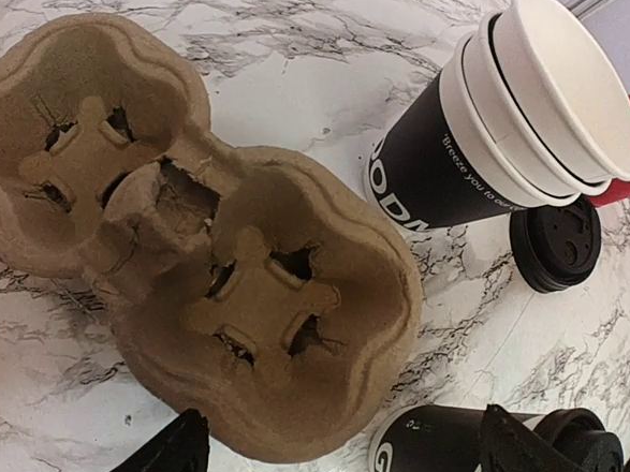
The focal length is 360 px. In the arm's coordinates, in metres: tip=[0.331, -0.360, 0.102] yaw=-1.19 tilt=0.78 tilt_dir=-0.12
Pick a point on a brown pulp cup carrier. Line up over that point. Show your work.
Brown pulp cup carrier: at (204, 235)
Going straight down, the gripper lands at: (291, 399)
Error right in the image: about -0.037 m
Error up in the image: about 0.062 m
Image right, in the arm's axes = (cos(yaw), sin(yaw)) = (cos(-1.19), sin(-1.19)) = (0.372, -0.928)
Image up, in the arm's axes = (-sin(yaw), cos(yaw)) = (0.928, 0.372)
Move = error right * image right + error up * image up = -0.037 * (0.372, -0.928) + 0.062 * (0.928, 0.372) = (0.044, 0.057) m
Goal = tip + move = (0.331, -0.360) + (0.044, 0.057) = (0.375, -0.303) m
Length of the move = sqrt(0.044^2 + 0.057^2) = 0.072 m
Lined up to begin with (within 0.02 m)? 0.072 >= 0.02, so no
